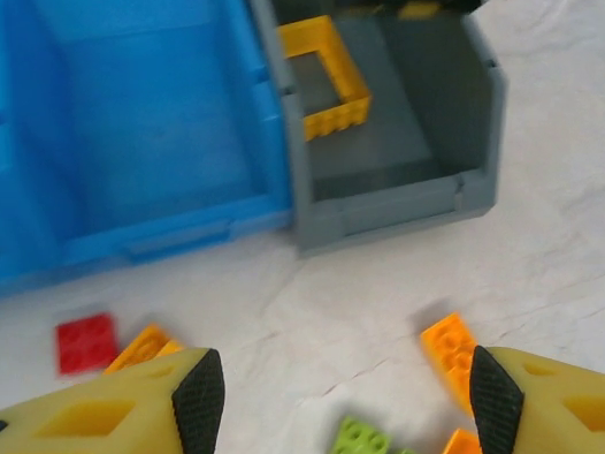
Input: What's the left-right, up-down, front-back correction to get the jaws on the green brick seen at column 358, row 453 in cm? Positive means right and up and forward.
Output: [+0.9, -19.0, +11.3]
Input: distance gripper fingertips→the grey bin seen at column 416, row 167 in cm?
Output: 31.3
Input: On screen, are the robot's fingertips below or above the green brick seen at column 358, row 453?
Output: above
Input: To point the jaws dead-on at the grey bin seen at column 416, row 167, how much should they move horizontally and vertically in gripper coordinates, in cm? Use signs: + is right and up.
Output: [+6.4, -7.4]
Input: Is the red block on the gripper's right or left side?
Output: left
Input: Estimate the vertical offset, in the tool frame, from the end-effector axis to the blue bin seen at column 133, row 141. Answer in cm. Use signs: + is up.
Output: -4.3
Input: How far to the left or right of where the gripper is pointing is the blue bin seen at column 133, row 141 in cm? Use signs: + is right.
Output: -16.8
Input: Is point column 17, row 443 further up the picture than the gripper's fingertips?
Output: no
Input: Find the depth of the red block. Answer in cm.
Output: 28.0
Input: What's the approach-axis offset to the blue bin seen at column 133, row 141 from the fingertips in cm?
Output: 27.8
